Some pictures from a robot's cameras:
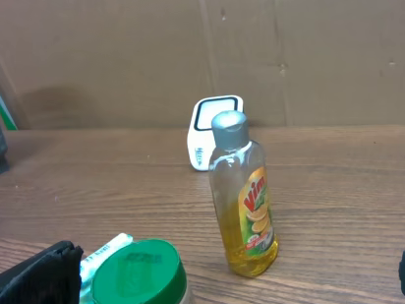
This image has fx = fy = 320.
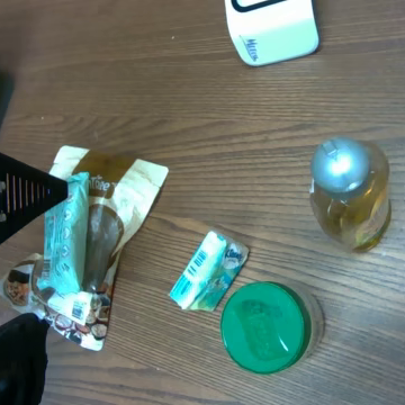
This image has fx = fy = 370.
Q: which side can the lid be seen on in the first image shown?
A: Left
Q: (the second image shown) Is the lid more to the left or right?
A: Right
